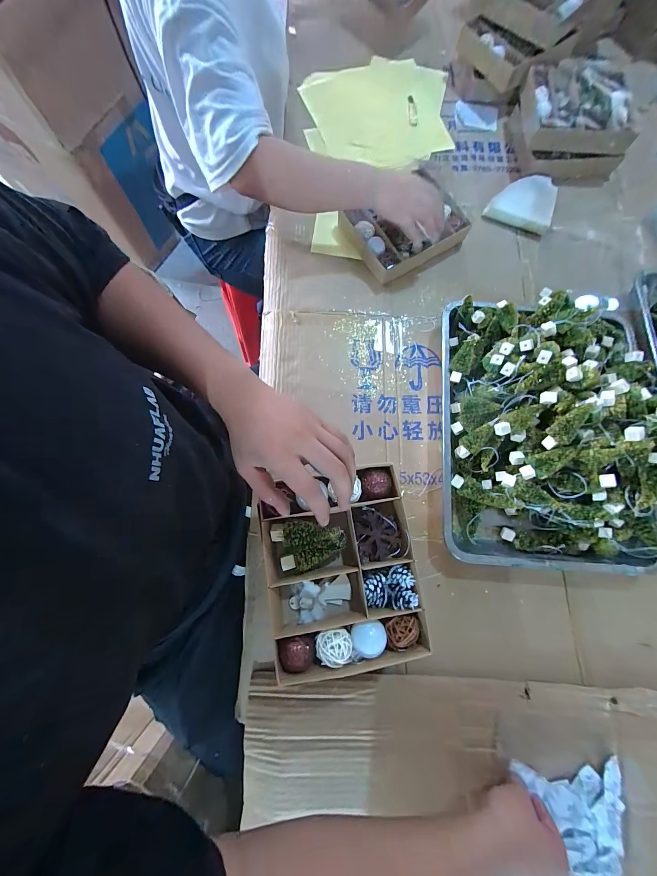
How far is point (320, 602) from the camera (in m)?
0.353
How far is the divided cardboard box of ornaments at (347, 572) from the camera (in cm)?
36.3
